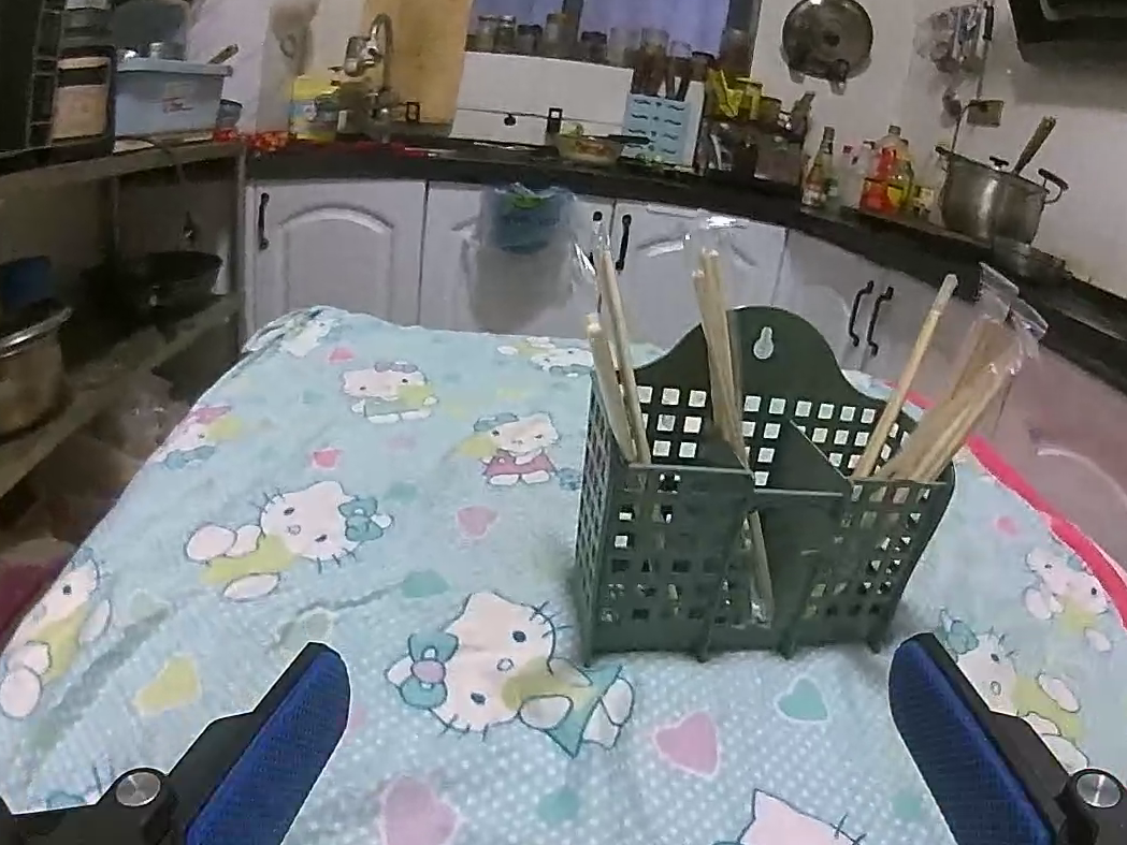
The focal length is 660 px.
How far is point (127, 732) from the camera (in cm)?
20.8
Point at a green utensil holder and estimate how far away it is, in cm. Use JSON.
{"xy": [667, 576], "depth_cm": 29.7}
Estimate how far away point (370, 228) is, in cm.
129.9
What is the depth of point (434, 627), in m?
0.309
